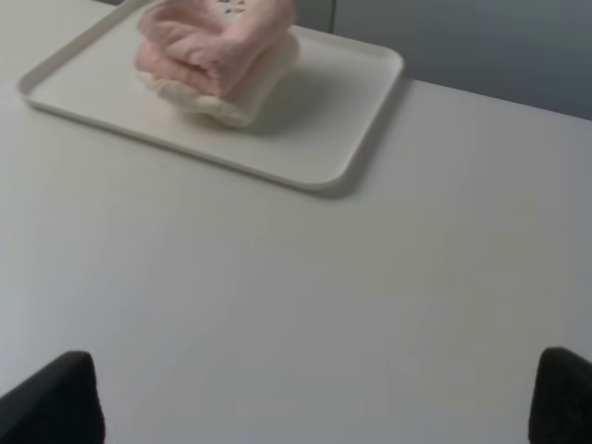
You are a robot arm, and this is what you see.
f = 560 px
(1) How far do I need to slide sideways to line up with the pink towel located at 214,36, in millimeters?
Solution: Left: 75 millimeters
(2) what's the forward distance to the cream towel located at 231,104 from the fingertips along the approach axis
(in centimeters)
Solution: 40.7 centimeters
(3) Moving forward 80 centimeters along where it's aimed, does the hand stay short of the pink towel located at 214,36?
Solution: No
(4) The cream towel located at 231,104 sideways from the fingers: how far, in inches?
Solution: Left: 2.4 inches
